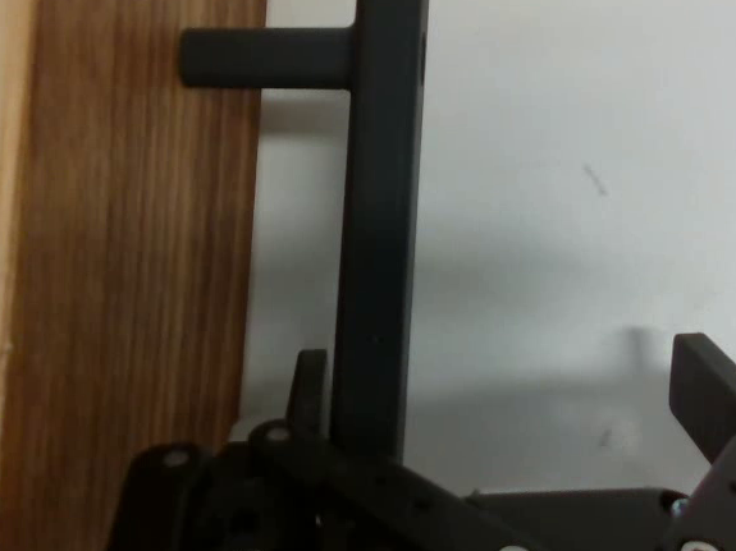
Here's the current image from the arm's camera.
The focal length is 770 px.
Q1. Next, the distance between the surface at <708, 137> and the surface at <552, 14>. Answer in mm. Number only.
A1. 55

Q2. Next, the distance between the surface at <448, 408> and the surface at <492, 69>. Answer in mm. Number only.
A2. 97

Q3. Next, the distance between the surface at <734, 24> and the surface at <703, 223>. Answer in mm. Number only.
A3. 54

